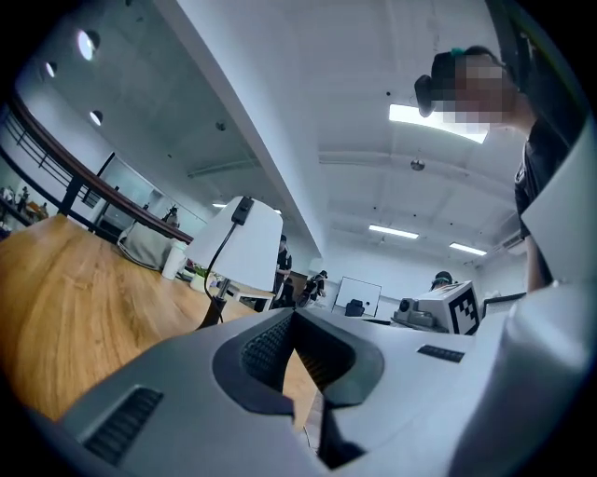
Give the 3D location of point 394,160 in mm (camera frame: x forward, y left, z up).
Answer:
(1640, -1394, 1127)

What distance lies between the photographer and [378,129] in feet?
4.577

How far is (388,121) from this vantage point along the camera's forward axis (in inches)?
49.49

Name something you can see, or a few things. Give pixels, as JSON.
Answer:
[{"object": "lamp", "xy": [247, 247]}]

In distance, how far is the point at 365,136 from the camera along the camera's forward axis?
1.557 m

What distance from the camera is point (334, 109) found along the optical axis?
4.581ft

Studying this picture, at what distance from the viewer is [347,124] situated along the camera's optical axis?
59.44 inches

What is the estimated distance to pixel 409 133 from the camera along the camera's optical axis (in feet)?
4.131

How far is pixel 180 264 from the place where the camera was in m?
0.519

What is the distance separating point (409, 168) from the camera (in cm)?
160.7
